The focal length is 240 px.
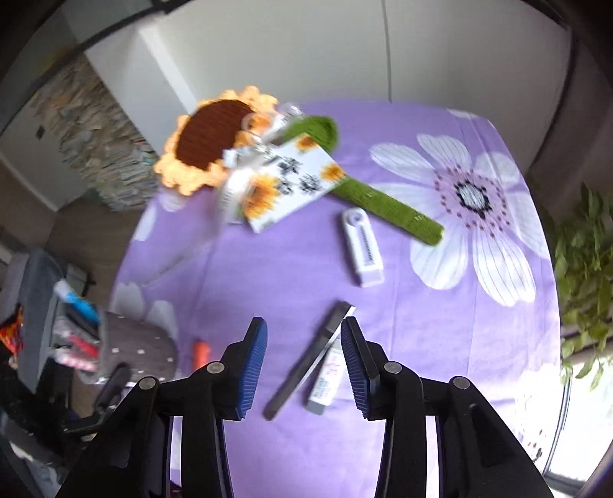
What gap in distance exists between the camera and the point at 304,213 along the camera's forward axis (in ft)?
0.82

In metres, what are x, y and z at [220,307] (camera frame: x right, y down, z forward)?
(-0.084, 0.046, 0.223)

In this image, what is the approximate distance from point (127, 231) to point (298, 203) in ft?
4.62

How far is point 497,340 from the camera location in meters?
0.15

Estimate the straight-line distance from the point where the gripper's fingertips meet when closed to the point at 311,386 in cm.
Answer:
8.1

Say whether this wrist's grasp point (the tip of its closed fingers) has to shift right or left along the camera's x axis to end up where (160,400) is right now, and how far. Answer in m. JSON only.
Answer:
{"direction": "left", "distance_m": 0.051}

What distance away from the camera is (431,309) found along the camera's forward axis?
181 mm

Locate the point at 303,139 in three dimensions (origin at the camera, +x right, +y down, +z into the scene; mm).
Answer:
(-1, -144, 250)

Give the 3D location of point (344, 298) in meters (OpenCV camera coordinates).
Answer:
(0.034, 0.032, 0.203)

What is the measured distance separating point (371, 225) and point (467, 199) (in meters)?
0.12

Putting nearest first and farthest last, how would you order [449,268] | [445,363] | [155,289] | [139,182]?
[445,363]
[449,268]
[155,289]
[139,182]

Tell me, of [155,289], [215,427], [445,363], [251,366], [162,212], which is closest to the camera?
[215,427]

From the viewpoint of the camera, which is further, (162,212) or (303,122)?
(162,212)

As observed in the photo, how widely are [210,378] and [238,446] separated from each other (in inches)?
6.28

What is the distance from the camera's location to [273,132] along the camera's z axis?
10.07 inches

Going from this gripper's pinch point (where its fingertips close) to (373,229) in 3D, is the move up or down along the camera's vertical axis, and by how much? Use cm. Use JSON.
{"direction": "up", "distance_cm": 6.9}

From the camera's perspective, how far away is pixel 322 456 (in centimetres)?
14.7

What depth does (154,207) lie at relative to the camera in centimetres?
32.2

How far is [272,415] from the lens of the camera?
6.70 inches

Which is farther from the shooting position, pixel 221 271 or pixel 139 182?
pixel 139 182

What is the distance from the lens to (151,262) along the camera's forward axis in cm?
27.2

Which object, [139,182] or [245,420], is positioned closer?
[245,420]

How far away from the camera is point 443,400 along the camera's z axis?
61 mm

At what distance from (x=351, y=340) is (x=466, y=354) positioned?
0.463ft

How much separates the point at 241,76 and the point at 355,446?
2.406 feet

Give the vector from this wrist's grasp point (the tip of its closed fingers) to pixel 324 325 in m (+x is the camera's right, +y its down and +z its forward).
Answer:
(0.016, 0.018, 0.067)
